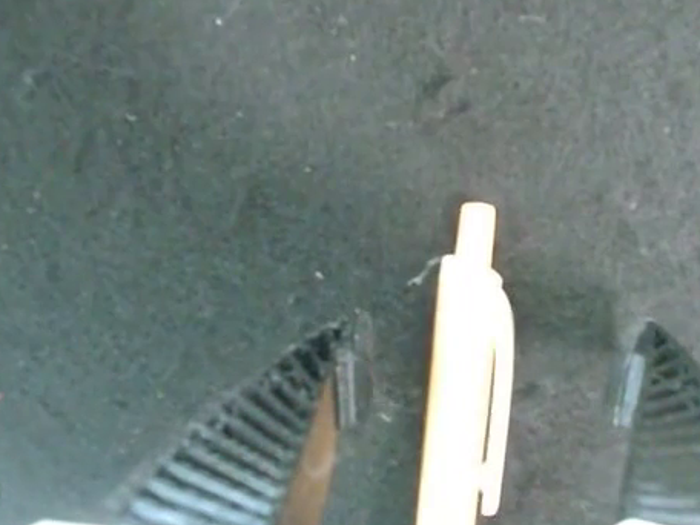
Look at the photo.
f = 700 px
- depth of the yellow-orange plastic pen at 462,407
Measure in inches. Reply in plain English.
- The range from the camera to the yellow-orange plastic pen at 462,407 is 5.5 inches.
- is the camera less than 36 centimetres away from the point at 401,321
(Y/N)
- Y
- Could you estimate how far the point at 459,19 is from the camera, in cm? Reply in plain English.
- Measured from the camera, the point at 459,19 is 12.4 centimetres away.
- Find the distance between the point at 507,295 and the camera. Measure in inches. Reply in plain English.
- The camera sees the point at 507,295 at a depth of 5.5 inches.
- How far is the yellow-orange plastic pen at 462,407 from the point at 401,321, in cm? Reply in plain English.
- Between the yellow-orange plastic pen at 462,407 and the point at 401,321, the distance is 2.2 centimetres.
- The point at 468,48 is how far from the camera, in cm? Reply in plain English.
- The point at 468,48 is at a depth of 12.6 centimetres.
